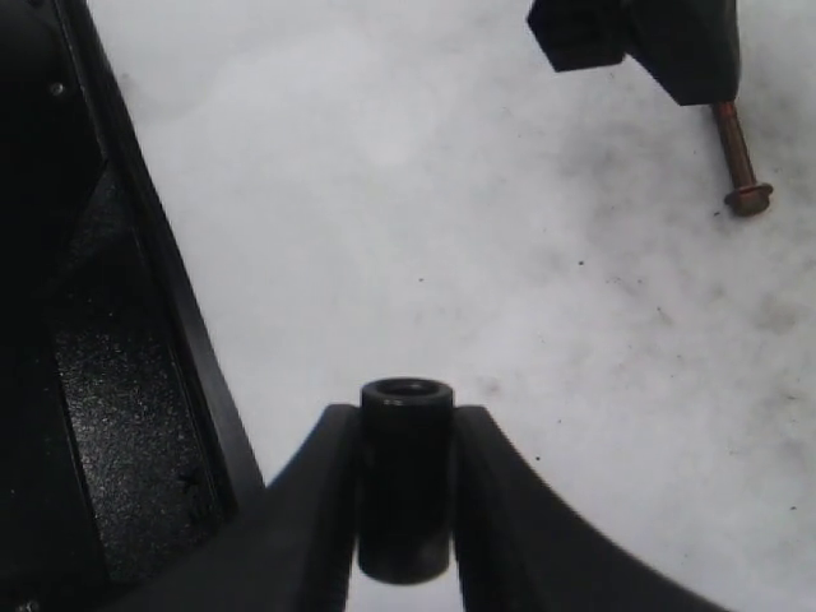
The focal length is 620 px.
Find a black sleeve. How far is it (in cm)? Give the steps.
Position in the image: (406, 476)
Edge pixels: (405, 584), (408, 378)
Span in the image = sqrt((408 - 405)**2 + (584 - 378)**2) = 206 px
True span ~ 3.5 cm
Depth = focal length * true span / span in the image = 620 * 3.5 / 206 = 10.5 cm
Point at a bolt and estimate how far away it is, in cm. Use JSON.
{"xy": [738, 158], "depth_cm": 30.0}
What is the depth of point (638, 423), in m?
0.292
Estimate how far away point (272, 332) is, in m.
0.331
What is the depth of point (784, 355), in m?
0.288
